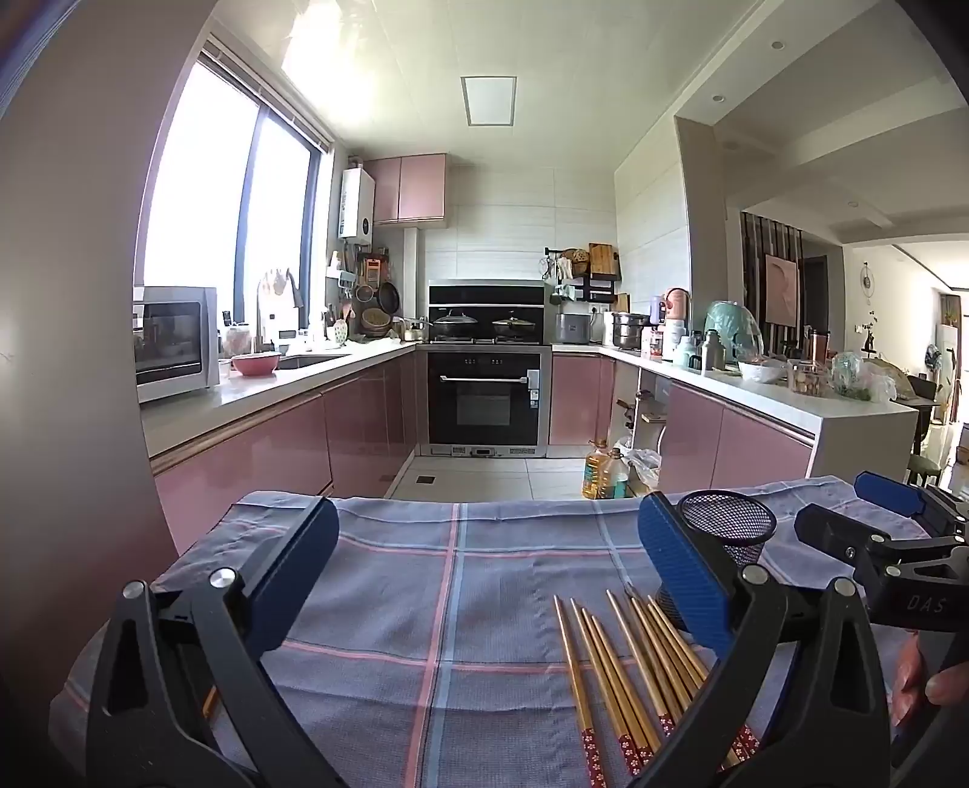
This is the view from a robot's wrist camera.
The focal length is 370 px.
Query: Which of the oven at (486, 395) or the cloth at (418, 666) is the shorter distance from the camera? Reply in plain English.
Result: Measured from the camera, the closer of the oven at (486, 395) and the cloth at (418, 666) is the cloth.
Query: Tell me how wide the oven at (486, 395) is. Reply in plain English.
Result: The estimated width of the oven at (486, 395) is 0.84 m.
